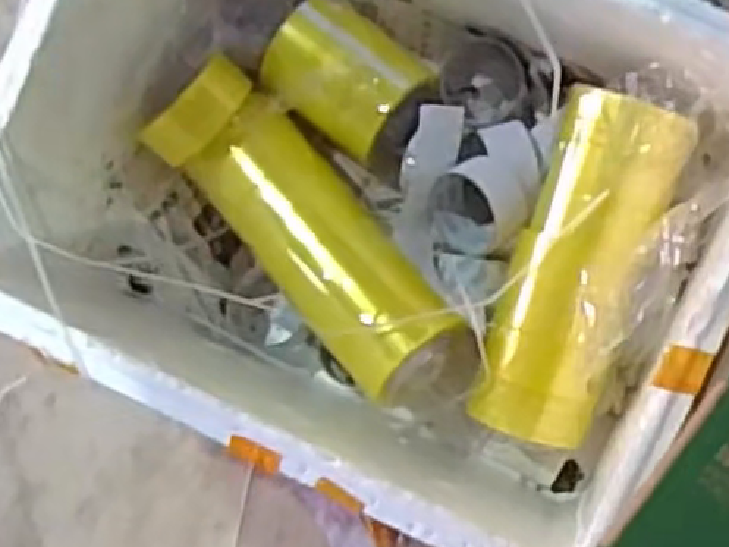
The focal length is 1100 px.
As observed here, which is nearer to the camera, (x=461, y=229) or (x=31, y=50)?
(x=31, y=50)

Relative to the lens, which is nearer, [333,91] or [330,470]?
[330,470]

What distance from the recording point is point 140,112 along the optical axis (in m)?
1.05

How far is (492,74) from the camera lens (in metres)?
1.09

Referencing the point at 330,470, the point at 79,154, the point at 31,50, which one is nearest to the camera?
the point at 330,470

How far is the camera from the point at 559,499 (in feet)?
3.42

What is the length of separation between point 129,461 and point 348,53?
0.48 metres

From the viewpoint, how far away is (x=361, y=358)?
0.97 m

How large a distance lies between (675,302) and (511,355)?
0.15 meters

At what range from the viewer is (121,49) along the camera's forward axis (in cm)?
99.5

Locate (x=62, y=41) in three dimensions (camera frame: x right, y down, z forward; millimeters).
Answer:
(-239, -183, 922)

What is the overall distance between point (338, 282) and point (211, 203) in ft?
0.57

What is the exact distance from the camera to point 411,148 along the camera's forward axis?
102.5 centimetres

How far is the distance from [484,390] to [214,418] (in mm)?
244

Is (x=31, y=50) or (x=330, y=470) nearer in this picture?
(x=330, y=470)

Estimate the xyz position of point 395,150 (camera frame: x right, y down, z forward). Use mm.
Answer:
(31, -114, 1039)

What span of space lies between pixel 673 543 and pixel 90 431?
2.578ft

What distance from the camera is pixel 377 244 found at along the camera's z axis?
99.4 centimetres

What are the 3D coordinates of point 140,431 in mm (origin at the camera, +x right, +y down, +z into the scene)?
(-231, 166, 1161)

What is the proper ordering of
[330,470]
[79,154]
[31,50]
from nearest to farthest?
[330,470] → [31,50] → [79,154]

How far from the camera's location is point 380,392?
966 millimetres

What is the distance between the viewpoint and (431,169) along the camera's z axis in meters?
1.01

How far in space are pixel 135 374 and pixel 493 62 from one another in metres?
0.48
